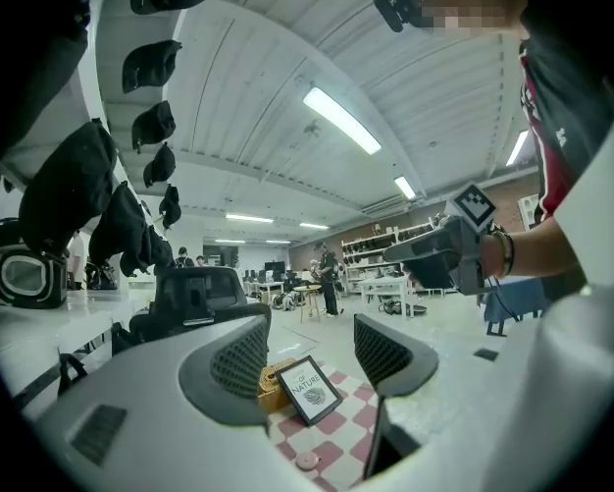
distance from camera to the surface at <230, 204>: 3.35 m
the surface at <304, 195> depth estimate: 3.39 m
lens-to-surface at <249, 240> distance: 4.59 m
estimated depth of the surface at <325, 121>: 1.51 m
